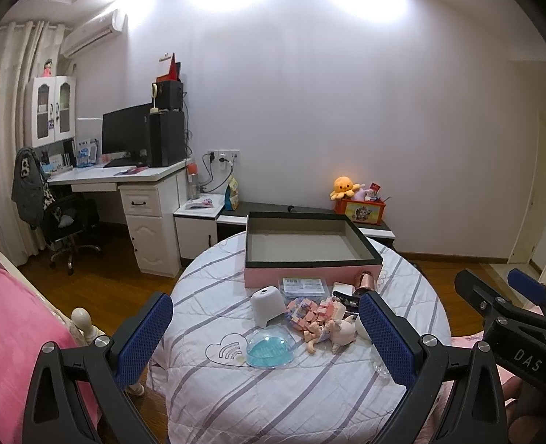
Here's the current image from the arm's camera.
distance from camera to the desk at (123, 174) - 116.9 centimetres
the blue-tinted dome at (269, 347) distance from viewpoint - 28.9 centimetres
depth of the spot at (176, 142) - 137.3 centimetres
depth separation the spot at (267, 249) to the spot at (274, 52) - 71.7 centimetres
